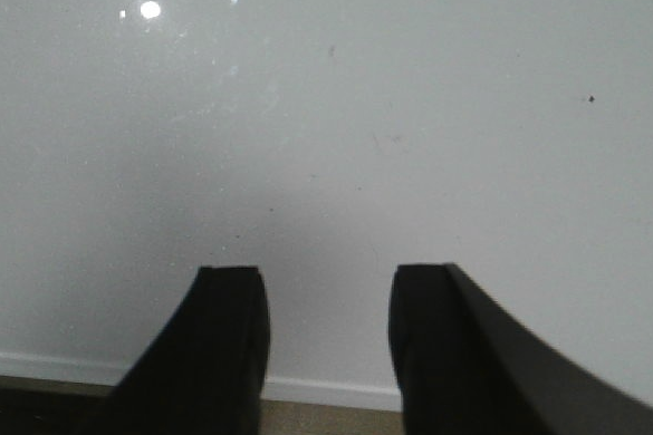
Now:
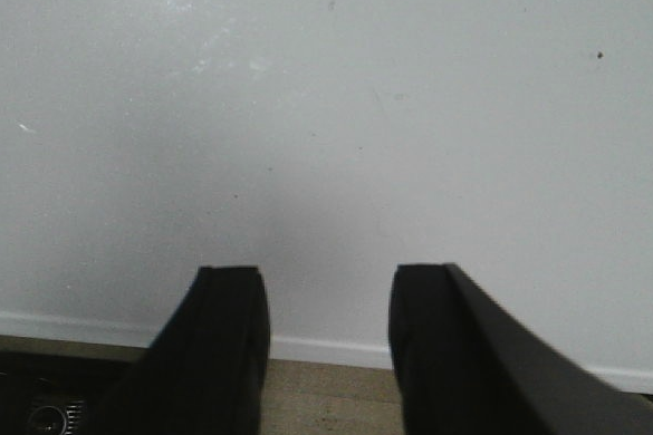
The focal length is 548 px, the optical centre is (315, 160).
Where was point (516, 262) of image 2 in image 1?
[512, 304]
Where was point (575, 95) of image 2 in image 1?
[567, 139]
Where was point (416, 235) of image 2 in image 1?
hidden
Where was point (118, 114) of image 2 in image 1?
[123, 154]
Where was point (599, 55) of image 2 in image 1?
[591, 98]
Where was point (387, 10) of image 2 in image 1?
[385, 57]
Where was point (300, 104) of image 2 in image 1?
[300, 145]
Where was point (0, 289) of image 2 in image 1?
[1, 326]
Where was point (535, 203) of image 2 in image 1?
[530, 245]
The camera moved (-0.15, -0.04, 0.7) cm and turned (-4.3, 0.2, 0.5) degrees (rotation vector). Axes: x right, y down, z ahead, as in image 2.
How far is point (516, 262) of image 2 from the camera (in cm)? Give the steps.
Match in image 1: (512, 304)
Lens distortion: small
Corrected for the turn = (512, 304) rotated by (4.3, -0.2, -0.5) degrees = (508, 259)
Parallax in x = 508 - 516 = -8 px, too small to triangulate
Depth by eye ≈ 27.3 cm
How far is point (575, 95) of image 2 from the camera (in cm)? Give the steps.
Match in image 1: (567, 139)
Lens distortion: small
Corrected for the turn = (567, 139) rotated by (4.3, -0.2, -0.5) degrees = (566, 95)
Parallax in x = 566 - 575 = -9 px, too small to triangulate
Depth by eye ≈ 29.8 cm
